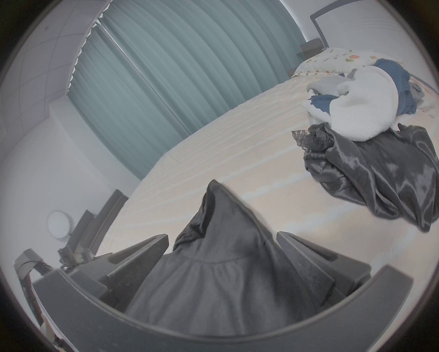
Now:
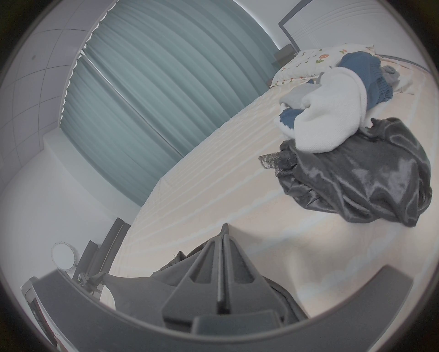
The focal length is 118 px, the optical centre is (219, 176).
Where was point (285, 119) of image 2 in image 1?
[317, 102]
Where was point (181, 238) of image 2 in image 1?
[183, 214]
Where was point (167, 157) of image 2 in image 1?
[174, 133]
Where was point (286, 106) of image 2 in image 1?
[314, 93]
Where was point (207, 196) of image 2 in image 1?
[217, 173]
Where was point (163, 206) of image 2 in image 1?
[165, 180]
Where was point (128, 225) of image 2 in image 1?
[126, 198]
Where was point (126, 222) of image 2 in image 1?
[124, 195]
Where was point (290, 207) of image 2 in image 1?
[316, 193]
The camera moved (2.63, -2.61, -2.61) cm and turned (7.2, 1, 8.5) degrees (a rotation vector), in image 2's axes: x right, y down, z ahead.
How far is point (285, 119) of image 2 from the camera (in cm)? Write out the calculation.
In image 1: (317, 102)
Lens distortion: too large to triangulate
Depth ≈ 19.7 cm
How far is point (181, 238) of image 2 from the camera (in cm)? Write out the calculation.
In image 1: (183, 214)
Lens distortion: too large to triangulate
Depth ≈ 28.4 cm
